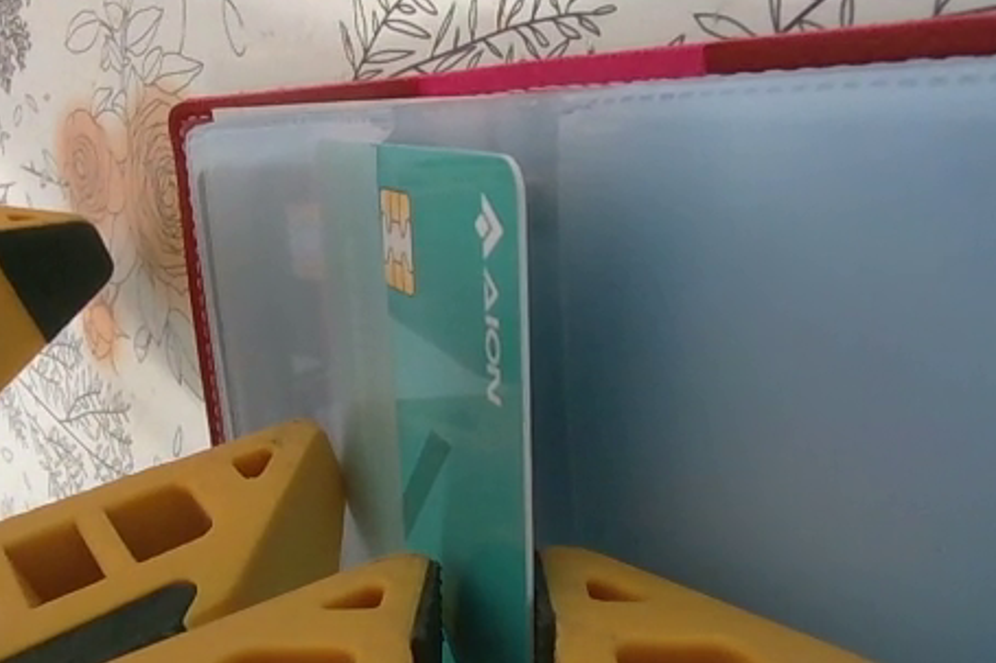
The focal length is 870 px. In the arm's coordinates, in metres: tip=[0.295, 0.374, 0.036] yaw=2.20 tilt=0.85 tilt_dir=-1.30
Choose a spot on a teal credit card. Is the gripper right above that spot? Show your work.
Teal credit card: pixel (425, 265)
Where the gripper would land: (484, 594)
Gap right in the picture ~ -0.009 m
Gap up in the picture ~ 0.036 m
Picture right, in the arm's axes = (cos(yaw), sin(yaw)) = (cos(2.20), sin(2.20)) = (-0.589, 0.808)
Picture up, in the arm's axes = (-sin(yaw), cos(yaw)) = (-0.808, -0.589)
Move = gap right * picture right + gap up * picture up = -0.009 * (-0.589, 0.808) + 0.036 * (-0.808, -0.589) = (-0.024, -0.028) m
Goal = tip + move = (0.295, 0.374) + (-0.024, -0.028) = (0.271, 0.346) m
Length of the move = sqrt((-0.024)**2 + (-0.028)**2) = 0.037 m
Lined up (within 0.02 m)? 0.037 >= 0.02, so no
